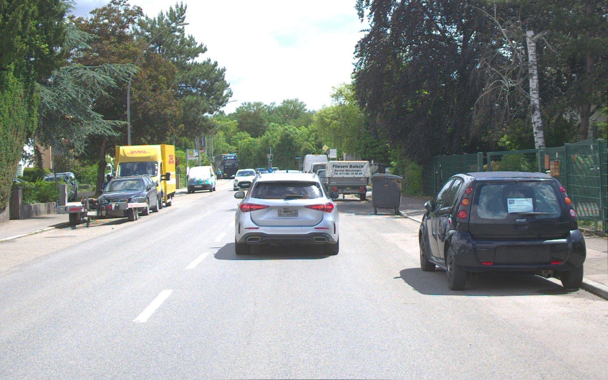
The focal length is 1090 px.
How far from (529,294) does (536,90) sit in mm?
27230

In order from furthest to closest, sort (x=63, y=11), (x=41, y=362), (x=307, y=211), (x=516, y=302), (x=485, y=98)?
(x=485, y=98), (x=63, y=11), (x=307, y=211), (x=516, y=302), (x=41, y=362)

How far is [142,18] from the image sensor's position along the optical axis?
66904 mm

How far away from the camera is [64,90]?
3824 cm

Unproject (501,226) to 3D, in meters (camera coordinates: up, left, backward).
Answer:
(-0.48, -2.40, -13.04)

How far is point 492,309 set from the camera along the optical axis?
1170 cm

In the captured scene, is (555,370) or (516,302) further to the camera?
(516,302)

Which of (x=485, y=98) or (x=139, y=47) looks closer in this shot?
(x=485, y=98)

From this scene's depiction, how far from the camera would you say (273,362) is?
8512 millimetres

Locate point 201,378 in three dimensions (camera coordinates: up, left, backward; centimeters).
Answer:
(-138, 72, -782)

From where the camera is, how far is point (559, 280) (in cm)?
1322

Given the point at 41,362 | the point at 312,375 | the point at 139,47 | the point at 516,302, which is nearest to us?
the point at 312,375

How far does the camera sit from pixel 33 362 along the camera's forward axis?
8.60 meters

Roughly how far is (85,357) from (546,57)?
28307 mm

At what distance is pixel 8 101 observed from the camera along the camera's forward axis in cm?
3176

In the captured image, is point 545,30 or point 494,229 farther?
point 545,30

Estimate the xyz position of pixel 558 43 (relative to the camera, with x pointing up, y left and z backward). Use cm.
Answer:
(504, -914, -3861)

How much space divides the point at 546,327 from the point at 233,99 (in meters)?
63.8

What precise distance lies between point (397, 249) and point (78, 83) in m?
20.8

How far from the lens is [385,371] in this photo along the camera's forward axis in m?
8.17

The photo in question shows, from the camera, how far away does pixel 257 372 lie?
26.3 ft

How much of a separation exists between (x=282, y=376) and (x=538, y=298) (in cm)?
561

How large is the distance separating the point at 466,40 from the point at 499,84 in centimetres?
393
